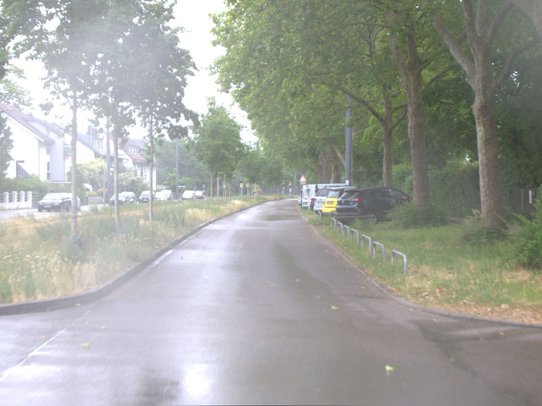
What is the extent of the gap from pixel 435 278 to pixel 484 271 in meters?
1.70

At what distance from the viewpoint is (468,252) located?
25.3 m

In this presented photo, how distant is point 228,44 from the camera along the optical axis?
168ft

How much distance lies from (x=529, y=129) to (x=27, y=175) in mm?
28446

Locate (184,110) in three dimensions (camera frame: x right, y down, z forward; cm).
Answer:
(-267, -284, 3557)

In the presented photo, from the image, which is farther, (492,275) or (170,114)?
(170,114)

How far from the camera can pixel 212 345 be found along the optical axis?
38.2 feet

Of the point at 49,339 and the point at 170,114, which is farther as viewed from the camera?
the point at 170,114

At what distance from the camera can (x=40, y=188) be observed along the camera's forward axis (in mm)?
14470

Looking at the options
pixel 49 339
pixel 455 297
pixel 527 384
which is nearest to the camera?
pixel 527 384

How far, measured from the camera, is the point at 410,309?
1640cm

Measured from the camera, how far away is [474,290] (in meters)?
17.2

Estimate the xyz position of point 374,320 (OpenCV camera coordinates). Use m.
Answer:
(1.29, 1.46, 14.48)

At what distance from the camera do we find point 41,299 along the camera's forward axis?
1476 cm

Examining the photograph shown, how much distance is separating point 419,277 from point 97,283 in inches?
240

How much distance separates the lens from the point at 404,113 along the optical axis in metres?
57.3

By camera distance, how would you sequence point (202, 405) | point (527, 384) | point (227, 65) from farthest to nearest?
1. point (227, 65)
2. point (527, 384)
3. point (202, 405)

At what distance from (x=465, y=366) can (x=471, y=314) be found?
16.1ft

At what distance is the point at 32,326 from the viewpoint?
1428cm

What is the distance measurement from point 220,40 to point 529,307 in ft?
122

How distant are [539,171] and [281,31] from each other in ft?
33.6

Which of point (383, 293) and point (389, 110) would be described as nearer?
point (383, 293)

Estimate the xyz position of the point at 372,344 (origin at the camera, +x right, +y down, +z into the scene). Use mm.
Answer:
(1054, 1467, 12093)
